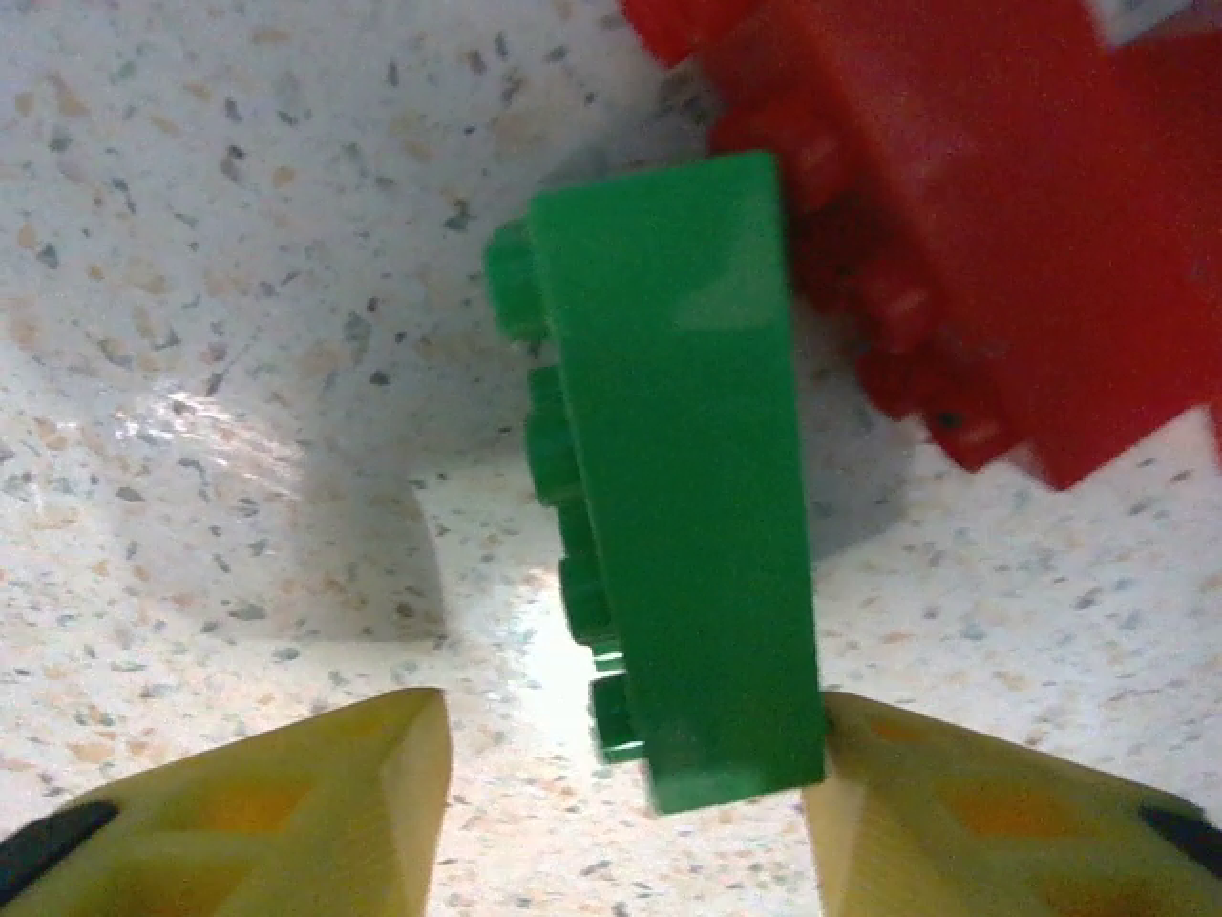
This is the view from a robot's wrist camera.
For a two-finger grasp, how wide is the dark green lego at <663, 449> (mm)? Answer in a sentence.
The span of the dark green lego at <663, 449> from edge to edge is 23 mm.
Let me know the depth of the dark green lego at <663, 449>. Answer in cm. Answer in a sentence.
The distance from the camera to the dark green lego at <663, 449> is 6.4 cm.
